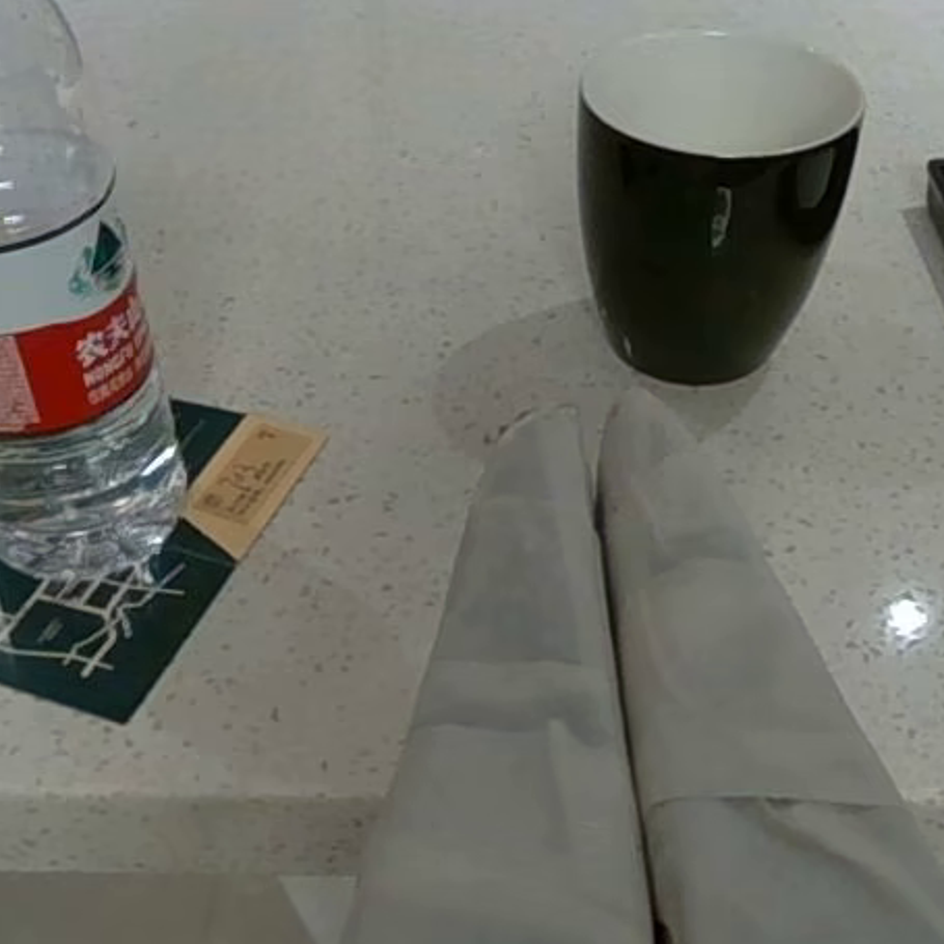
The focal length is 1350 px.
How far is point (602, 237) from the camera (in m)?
0.451
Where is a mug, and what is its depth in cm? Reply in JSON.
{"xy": [718, 115], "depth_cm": 48.1}
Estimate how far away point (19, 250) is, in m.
0.328
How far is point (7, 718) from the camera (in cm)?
37.4
